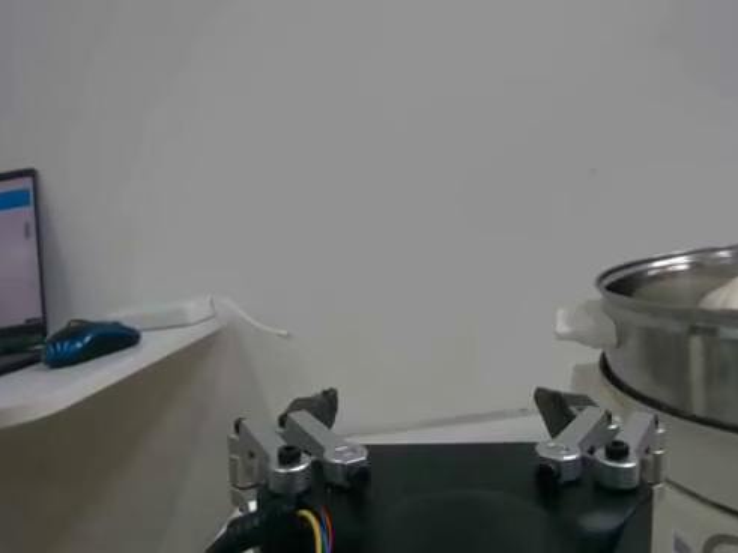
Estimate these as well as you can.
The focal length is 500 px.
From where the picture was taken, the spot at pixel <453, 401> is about 27.4 inches away.
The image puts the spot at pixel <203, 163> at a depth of 28.6 inches.
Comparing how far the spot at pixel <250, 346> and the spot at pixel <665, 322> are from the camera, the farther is the spot at pixel <250, 346>.
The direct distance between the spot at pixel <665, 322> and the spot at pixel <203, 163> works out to 24.9 inches.
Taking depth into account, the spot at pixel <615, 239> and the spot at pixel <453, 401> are 12.4 inches apart.
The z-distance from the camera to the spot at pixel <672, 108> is 23.9 inches.
